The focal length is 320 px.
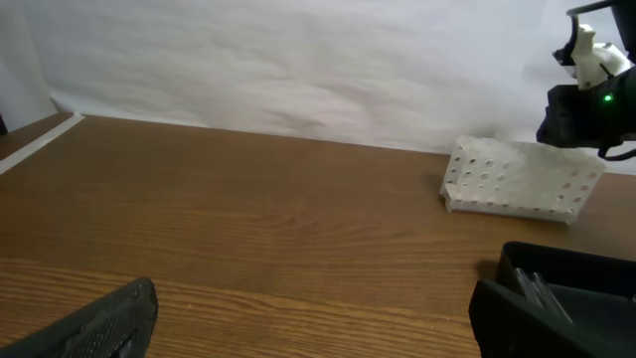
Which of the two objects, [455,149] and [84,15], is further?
[84,15]

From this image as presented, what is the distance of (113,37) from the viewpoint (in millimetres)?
588

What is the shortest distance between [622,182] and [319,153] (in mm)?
552

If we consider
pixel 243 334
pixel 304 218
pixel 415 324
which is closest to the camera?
pixel 243 334

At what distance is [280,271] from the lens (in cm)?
33.7

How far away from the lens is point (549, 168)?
16.71 inches

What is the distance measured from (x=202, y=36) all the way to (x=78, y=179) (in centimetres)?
31.2

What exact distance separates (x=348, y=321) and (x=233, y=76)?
0.480 m

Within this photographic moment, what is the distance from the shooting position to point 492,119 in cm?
58.7

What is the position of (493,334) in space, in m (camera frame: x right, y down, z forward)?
(0.046, 0.039, 0.081)

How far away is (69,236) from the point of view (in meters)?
0.358

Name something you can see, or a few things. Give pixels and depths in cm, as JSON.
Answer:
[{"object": "white wall", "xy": [298, 61], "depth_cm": 57.3}]

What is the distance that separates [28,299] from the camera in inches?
11.24

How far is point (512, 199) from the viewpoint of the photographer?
0.451m

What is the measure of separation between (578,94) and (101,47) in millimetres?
749

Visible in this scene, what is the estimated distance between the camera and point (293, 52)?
567 mm

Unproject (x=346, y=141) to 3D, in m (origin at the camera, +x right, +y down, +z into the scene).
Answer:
(0.070, -0.076, 0.640)

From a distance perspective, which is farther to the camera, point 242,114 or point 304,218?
point 242,114
